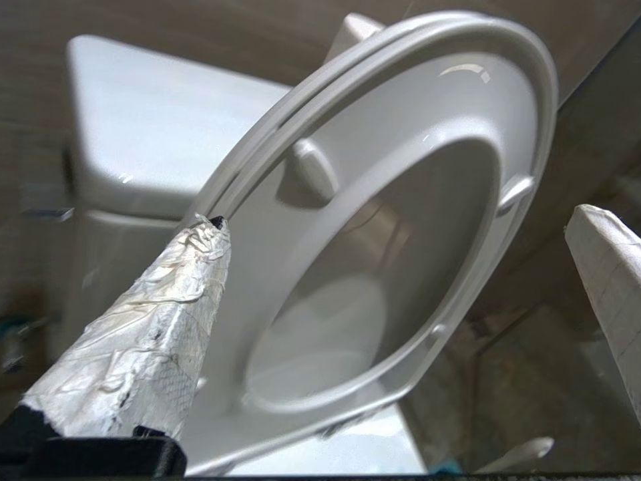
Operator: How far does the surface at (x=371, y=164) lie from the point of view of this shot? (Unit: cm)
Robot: Its depth is about 26.8 cm.
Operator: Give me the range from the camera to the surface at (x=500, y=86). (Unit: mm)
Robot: It's about 284 mm away.
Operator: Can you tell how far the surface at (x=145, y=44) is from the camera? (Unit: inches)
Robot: About 18.8 in from the camera.
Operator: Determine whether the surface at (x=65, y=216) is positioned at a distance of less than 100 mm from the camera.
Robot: no
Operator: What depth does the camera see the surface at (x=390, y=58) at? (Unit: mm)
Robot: Somewhere near 224 mm.
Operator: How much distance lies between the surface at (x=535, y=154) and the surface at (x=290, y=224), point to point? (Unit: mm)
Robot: Roughly 224 mm.
